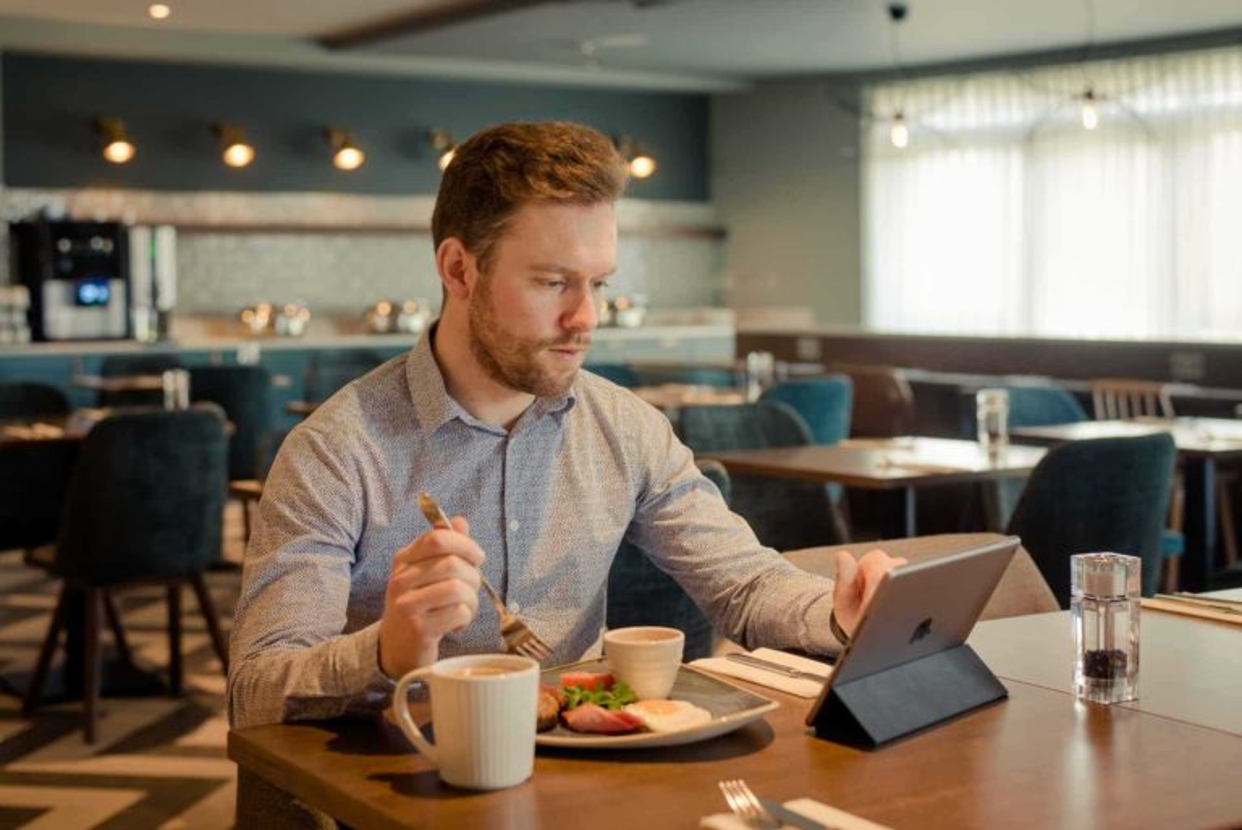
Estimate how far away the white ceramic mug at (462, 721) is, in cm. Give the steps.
Edge pixels: (391, 713), (537, 713)
Physical span ≈ 12.1 cm
Span in the image = 537 - 391 = 146 px
Focal length ≈ 1700 px
Distance from the camera = focal length · physical span / span in the image = 1700 · 12.1 / 146 = 140.9 cm
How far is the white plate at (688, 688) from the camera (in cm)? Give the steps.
Edge pixels: (538, 744), (778, 704)
Physical span ≈ 22.9 cm
Span in the image = √((778 - 538)² + (744 - 704)²) = 243 px
Distance from the camera = focal length · physical span / span in the image = 1700 · 22.9 / 243 = 160.2 cm
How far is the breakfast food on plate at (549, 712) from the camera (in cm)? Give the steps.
Edge pixels: (545, 685), (541, 733)
Physical span ≈ 4.5 cm
Span in the image = √((545 - 541)² + (733 - 685)²) = 48 px
Distance from the camera = focal length · physical span / span in the image = 1700 · 4.5 / 48 = 159.4 cm
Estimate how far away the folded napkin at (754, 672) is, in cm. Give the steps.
Edge pixels: (690, 662), (818, 695)
Physical span ≈ 14.4 cm
Span in the image = √((818 - 690)² + (695 - 662)²) = 132 px
Distance from the camera = focal length · physical span / span in the image = 1700 · 14.4 / 132 = 185.5 cm
